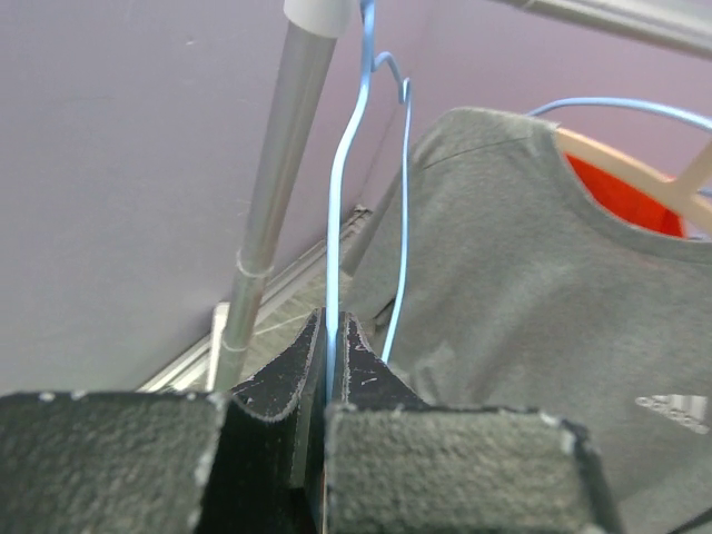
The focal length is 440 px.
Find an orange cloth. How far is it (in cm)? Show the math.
Position in the image: (624, 200)
Edge pixels: (615, 214), (631, 186)
Size in the image = sqrt((631 - 615)^2 + (214 - 186)^2) = 32 px
Actual size ≈ 2.4 cm
Depth = focal length * actual size / size in the image = 440 * 2.4 / 32 = 33.0 cm
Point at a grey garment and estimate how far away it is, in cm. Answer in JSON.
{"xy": [562, 308], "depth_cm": 40.2}
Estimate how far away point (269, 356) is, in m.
0.639
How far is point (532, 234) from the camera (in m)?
0.398
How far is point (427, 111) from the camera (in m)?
0.710
